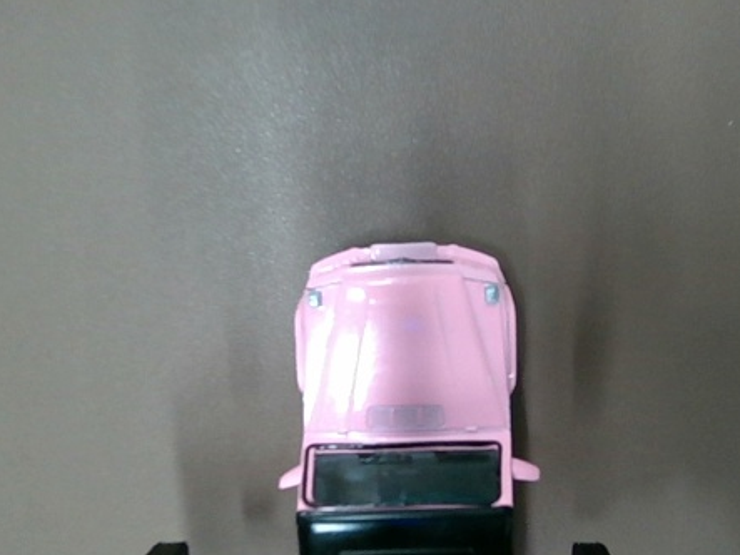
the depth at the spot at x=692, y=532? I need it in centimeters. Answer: Approx. 15.8 centimeters.
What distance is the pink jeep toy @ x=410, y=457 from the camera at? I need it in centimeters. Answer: Approx. 12.9 centimeters.
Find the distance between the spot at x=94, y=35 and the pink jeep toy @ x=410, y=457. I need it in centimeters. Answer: Approx. 12.4 centimeters.
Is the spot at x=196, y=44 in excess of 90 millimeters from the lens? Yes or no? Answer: Yes.
